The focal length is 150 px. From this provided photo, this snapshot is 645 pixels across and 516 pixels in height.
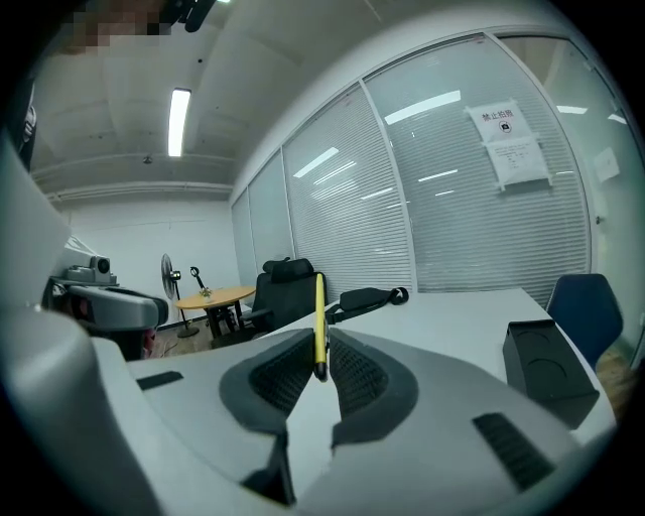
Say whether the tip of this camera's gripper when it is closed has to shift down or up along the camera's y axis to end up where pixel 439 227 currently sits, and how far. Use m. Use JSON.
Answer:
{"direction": "up", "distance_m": 0.198}

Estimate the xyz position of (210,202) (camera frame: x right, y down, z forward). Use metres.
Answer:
(-2.385, -1.121, 2.691)

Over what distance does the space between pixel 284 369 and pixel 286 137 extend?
1.902 m

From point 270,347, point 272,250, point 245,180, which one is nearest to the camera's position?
point 270,347

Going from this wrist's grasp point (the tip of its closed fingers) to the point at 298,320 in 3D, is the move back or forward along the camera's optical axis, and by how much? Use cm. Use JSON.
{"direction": "forward", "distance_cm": 57.6}

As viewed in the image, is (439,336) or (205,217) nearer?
(439,336)

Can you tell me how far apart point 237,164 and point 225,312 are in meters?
2.742

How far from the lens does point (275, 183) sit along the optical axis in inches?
64.04

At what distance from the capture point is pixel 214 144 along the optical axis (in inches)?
87.62

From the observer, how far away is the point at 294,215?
144.2 centimetres

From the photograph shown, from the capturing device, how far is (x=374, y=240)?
93.5 centimetres

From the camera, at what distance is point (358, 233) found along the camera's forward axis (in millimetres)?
1007

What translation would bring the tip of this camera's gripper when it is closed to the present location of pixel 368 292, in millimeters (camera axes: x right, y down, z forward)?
(260, 158, 710)

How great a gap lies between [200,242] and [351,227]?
302.6 centimetres

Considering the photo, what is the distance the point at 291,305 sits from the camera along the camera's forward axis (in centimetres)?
111.7

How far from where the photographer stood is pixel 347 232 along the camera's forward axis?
3.501 ft

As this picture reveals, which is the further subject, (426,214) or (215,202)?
(215,202)

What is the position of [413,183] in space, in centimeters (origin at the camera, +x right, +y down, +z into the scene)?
(50.5, -39.7, 73.0)

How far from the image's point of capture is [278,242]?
1.682 metres

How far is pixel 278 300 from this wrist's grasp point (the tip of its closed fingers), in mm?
1118

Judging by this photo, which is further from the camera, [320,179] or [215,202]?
[215,202]

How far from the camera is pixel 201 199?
8.472 ft

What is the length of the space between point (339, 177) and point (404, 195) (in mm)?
502

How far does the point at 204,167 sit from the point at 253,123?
1.528m

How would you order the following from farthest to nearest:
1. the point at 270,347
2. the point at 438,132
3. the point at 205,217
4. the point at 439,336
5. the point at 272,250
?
the point at 205,217, the point at 272,250, the point at 438,132, the point at 439,336, the point at 270,347

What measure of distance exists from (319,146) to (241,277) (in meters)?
2.689

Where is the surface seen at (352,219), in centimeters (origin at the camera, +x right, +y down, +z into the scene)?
(20.2, -24.8, 102.4)
